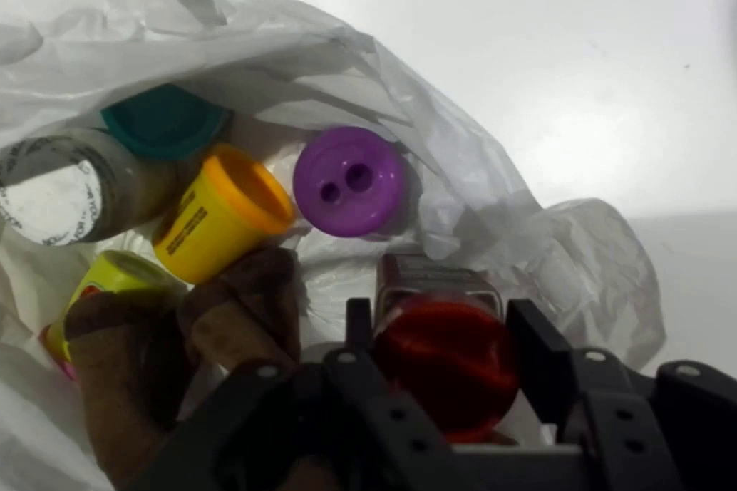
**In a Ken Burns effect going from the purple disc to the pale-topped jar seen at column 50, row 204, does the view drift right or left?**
Left.

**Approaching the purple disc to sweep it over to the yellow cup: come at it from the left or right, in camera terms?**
Right.

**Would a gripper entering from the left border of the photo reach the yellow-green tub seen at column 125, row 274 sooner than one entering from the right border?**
Yes.

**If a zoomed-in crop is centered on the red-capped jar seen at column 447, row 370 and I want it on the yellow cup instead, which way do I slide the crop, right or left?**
Left.

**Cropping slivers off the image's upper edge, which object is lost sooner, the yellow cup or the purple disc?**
The purple disc.

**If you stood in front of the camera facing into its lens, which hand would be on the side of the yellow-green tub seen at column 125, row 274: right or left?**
Right.

